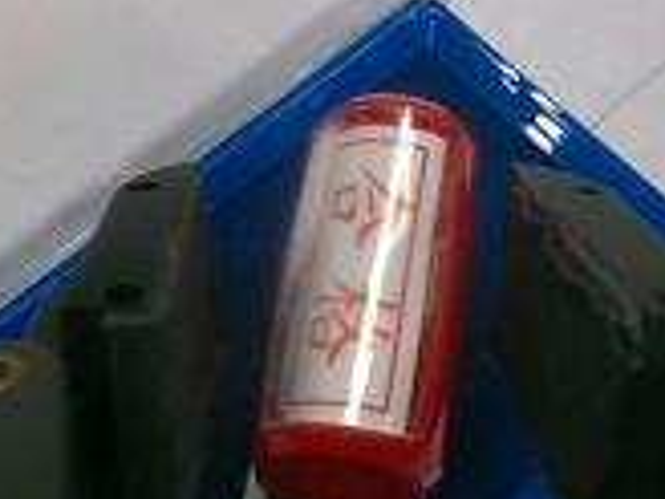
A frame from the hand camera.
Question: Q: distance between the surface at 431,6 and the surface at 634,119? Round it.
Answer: 0.05 meters

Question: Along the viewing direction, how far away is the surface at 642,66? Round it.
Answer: 0.18 meters

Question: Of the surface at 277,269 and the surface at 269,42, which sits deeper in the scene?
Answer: the surface at 269,42

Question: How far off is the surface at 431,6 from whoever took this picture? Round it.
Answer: 0.16 meters

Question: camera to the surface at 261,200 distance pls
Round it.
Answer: 0.15 meters

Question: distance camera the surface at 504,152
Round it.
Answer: 0.16 meters

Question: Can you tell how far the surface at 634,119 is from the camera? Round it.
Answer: 0.18 meters

